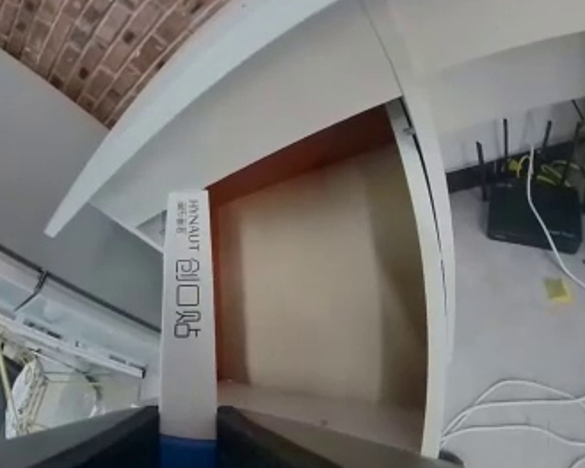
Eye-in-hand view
A straight line from the surface at <27, 209> to the surface at <409, 168> would be 26 inches long.
When the box located at <185, 331> and the surface at <310, 262> are compared by distance to the camera, the closer is the box located at <185, 331>.
From the lens, the surface at <255, 205> is about 14 inches away.
Of the surface at <180, 278> and the surface at <384, 335>, the camera is farther from the surface at <384, 335>.
